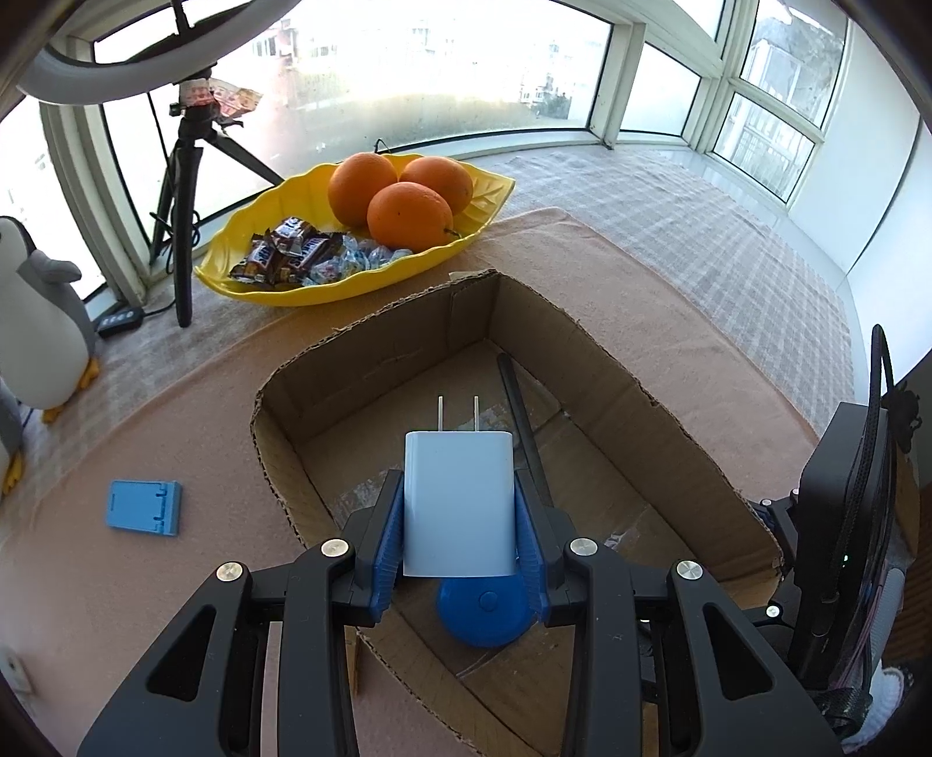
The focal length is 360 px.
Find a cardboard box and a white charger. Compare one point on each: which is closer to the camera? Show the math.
Cardboard box: at (639, 487), depth ≈ 19.8 cm
White charger: at (458, 474), depth ≈ 10.7 cm
Depths: 10.7 < 19.8
Answer: white charger
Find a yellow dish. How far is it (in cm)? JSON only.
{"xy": [302, 195], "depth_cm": 31.1}
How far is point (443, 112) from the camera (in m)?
0.410
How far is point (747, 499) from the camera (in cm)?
20.0
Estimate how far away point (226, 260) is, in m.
0.245
